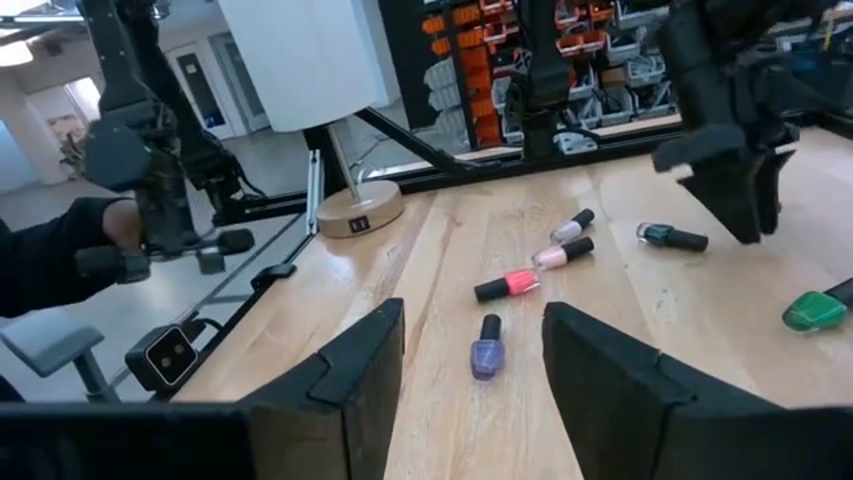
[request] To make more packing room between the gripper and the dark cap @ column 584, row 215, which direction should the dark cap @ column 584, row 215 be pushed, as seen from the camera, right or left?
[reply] right
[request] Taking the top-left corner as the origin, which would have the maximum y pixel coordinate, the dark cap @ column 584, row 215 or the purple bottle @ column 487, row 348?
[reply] the purple bottle
